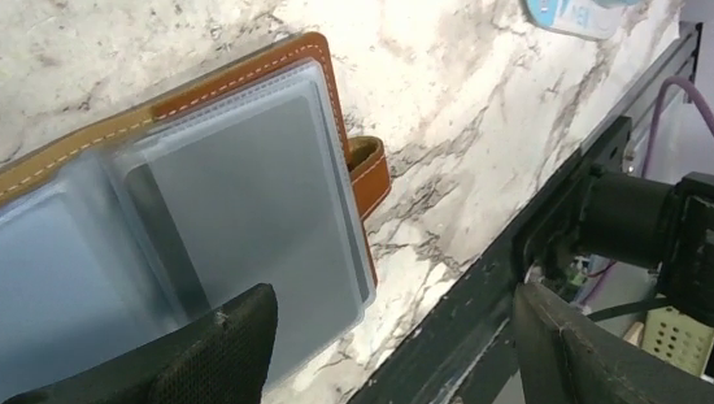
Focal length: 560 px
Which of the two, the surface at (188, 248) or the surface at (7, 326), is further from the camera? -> the surface at (188, 248)
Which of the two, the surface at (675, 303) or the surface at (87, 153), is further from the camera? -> the surface at (675, 303)
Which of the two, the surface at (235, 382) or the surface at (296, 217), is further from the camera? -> the surface at (296, 217)
